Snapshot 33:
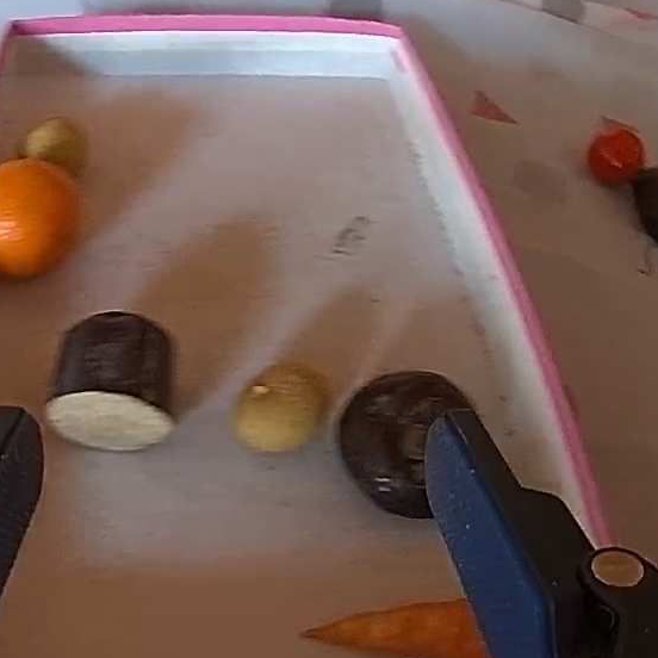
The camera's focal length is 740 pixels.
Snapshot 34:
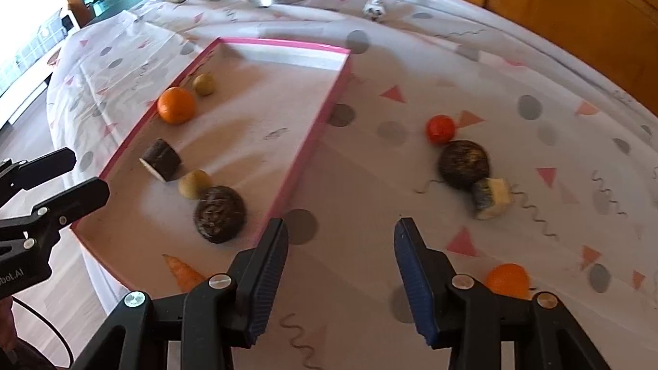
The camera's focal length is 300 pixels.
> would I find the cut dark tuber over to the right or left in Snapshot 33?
left
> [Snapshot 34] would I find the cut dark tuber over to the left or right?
left
